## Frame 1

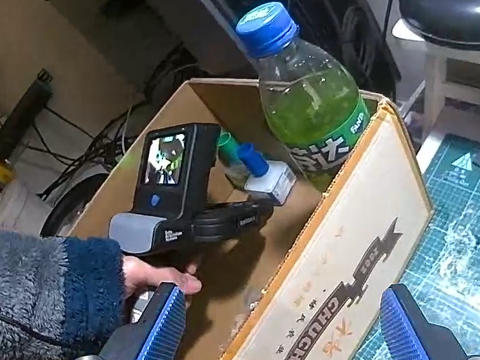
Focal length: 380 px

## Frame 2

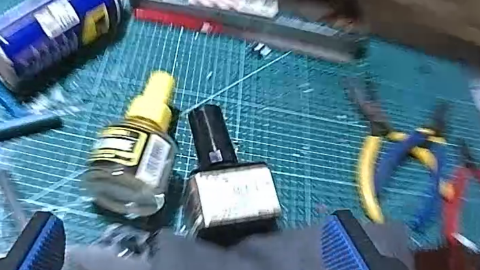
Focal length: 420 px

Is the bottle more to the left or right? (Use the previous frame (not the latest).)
Right.

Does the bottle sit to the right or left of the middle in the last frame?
Left.

